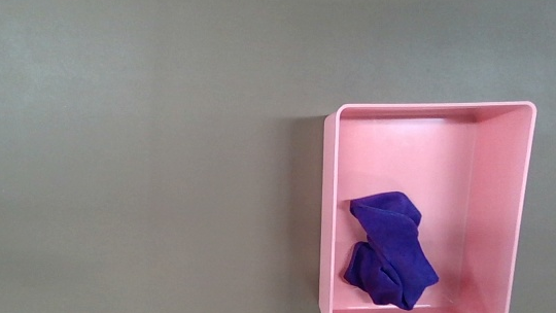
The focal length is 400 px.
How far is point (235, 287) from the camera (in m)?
0.618
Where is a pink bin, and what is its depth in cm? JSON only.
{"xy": [494, 221], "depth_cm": 53.9}
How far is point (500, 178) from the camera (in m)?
0.526
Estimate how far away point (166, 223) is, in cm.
59.7
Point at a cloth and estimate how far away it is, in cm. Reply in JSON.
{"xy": [391, 252], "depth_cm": 55.3}
